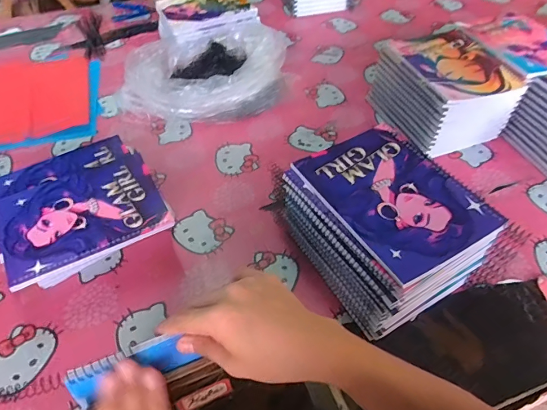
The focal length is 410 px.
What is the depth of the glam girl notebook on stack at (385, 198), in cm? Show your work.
Edges: (291, 166), (505, 222)
Real size ≈ 24.8 cm
Size in the image = √((505 − 291)² + (222 − 166)²) = 221 px
Distance = focal length × real size / size in the image = 410 × 24.8 / 221 = 46.0 cm
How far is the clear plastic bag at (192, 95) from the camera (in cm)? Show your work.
Edges: (118, 93), (283, 65)
Real size ≈ 33.6 cm
Size in the image = √((283 − 118)² + (93 − 65)²) = 167 px
Distance = focal length × real size / size in the image = 410 × 33.6 / 167 = 82.5 cm
